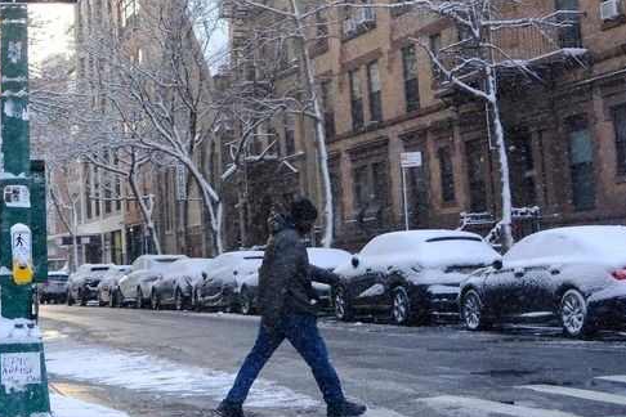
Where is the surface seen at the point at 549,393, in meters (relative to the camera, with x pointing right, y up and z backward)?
(2.11, -1.65, -8.52)

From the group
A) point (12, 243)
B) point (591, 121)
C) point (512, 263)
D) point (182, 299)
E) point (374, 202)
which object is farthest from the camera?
point (374, 202)

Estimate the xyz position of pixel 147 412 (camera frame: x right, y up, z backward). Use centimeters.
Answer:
(-147, -181, -835)

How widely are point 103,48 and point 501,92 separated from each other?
15.1 m

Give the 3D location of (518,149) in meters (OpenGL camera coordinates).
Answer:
(5.71, 1.63, -26.57)

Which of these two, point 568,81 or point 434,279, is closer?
point 434,279

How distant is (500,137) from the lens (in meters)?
21.9

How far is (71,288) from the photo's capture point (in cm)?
4046

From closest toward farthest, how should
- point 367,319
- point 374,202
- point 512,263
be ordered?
point 512,263 < point 367,319 < point 374,202

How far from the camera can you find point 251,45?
3045 cm

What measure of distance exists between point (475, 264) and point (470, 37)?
28.2ft

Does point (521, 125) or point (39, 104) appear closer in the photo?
point (39, 104)

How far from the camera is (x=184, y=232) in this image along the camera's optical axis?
1981 inches

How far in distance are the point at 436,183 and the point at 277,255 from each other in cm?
2314

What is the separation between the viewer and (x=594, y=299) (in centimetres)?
1283

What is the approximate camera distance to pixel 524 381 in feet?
30.6

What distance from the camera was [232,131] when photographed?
140ft

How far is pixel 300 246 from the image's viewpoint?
757 cm

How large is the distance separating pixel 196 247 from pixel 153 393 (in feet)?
131

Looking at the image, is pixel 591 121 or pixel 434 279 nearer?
pixel 434 279

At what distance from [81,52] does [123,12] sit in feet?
51.2

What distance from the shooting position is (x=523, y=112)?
25.8m

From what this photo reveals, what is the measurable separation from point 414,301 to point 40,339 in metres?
10.7
